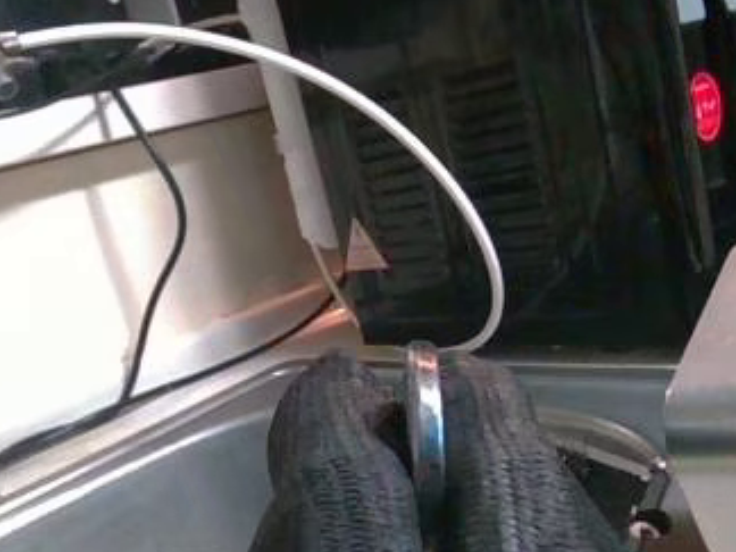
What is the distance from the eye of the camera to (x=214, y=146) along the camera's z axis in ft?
2.570

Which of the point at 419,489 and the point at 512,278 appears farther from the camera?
the point at 512,278

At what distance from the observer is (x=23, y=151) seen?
24.88 inches

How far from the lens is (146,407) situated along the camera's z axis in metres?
0.691

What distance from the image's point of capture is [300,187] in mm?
721

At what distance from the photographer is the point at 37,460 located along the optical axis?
0.626m

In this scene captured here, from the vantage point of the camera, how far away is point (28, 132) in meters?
0.635

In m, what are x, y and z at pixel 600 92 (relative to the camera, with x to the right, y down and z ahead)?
(0.131, -0.103, 0.529)

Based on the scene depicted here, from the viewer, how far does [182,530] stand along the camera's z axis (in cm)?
60.9

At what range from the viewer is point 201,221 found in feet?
2.540

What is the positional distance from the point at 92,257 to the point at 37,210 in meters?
0.055

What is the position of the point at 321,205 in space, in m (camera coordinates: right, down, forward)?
(-0.036, -0.053, 0.707)

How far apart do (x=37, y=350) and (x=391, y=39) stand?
338 millimetres

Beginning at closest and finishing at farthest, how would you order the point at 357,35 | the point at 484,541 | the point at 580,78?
the point at 484,541 → the point at 580,78 → the point at 357,35

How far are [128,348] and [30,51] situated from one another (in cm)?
34.9

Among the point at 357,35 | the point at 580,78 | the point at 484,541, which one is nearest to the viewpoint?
the point at 484,541

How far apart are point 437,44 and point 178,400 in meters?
0.326

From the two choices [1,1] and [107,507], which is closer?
[107,507]

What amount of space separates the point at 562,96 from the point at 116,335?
0.383 metres

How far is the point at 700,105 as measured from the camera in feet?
1.928

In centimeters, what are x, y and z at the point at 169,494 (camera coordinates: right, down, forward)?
(-13.4, 14.7, 60.5)

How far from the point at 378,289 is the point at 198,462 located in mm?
183

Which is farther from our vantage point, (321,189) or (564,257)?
(321,189)
